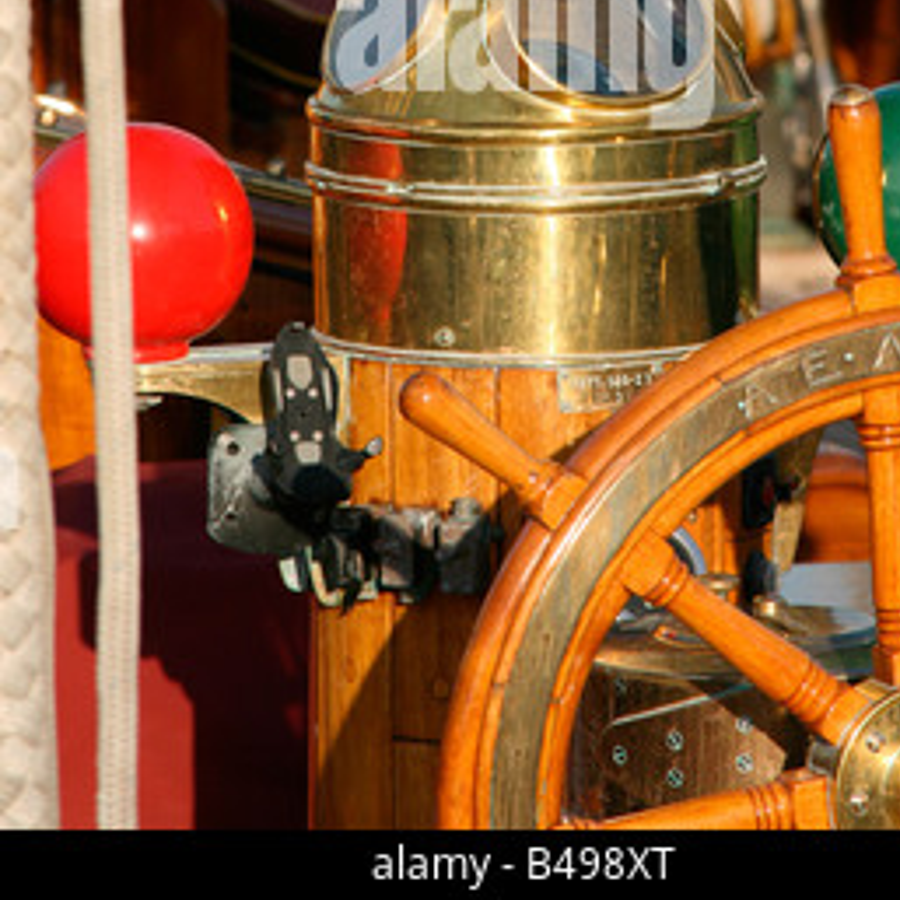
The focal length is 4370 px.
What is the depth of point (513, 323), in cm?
252.2
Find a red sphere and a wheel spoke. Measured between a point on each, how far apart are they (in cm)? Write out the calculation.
Red sphere: at (159, 239), depth ≈ 260.5 cm
Wheel spoke: at (898, 541), depth ≈ 235.9 cm
Offset across the image ≈ 44.6 cm
Depth offset = 260.5 - 235.9 = 24.6 cm
Distance = sqrt(offset across the image^2 + depth offset^2) = sqrt(44.6^2 + 24.6^2) = 50.9 cm
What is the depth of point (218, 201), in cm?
263.5
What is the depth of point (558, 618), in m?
2.263
